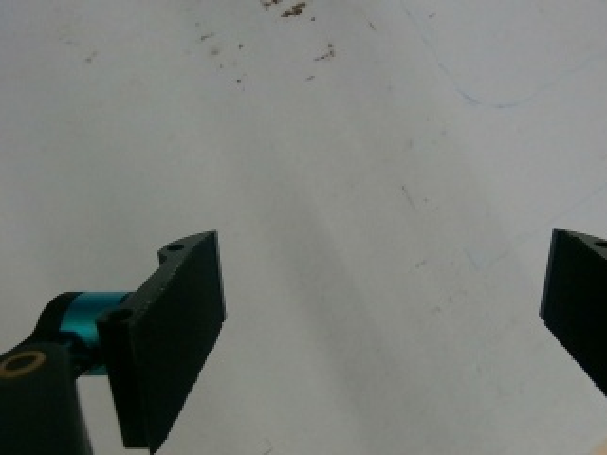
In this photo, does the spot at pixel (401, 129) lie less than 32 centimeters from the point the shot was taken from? yes
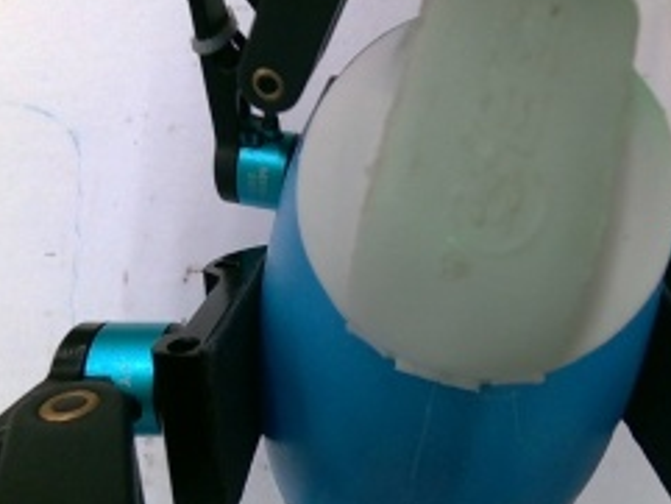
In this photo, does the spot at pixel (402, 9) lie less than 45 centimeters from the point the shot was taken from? yes
